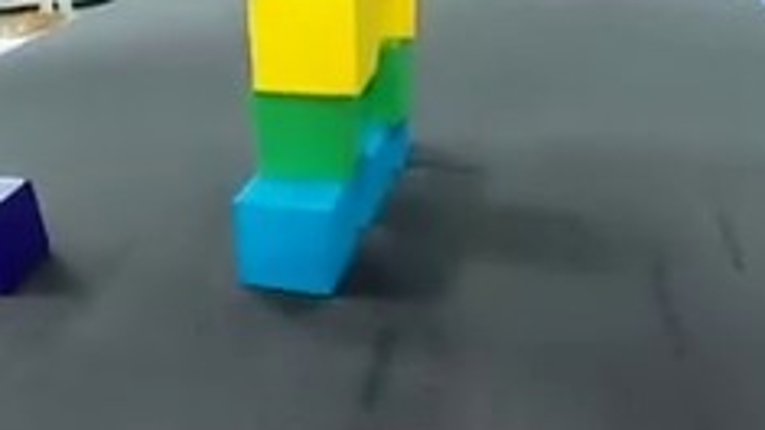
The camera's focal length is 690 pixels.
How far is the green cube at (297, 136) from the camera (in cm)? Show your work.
True size: about 3.0 cm
Opposite edges: (259, 134), (360, 141)
Size in the image = sqrt((360 - 259)^2 + (141 - 134)^2) = 101 px
Distance from the camera = focal length * true size / size in the image = 690 * 3.0 / 101 = 20.5 cm
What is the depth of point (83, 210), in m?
0.265
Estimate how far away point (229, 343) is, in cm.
18.9
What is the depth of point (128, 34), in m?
0.531
